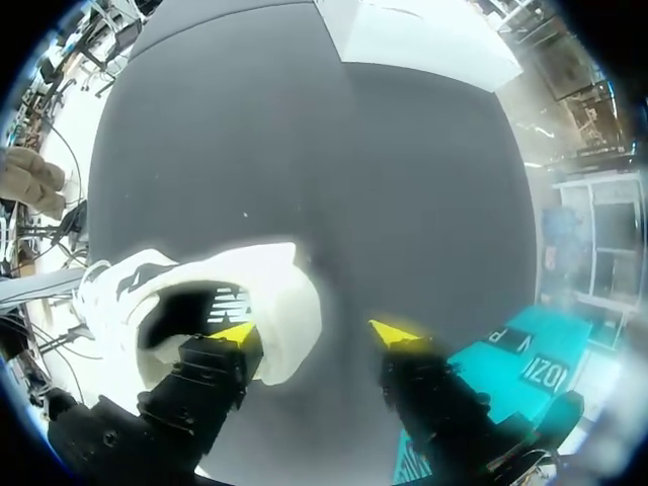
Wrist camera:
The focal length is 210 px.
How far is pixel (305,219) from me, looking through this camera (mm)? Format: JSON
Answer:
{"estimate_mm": 193}
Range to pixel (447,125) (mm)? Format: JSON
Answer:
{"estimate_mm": 201}
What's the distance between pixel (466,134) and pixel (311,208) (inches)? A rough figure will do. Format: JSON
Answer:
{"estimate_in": 9}
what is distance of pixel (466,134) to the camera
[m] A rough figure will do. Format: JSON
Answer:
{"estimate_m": 0.20}
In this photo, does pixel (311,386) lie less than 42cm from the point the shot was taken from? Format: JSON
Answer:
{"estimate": true}
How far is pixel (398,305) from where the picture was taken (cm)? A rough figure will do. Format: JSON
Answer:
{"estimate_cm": 20}
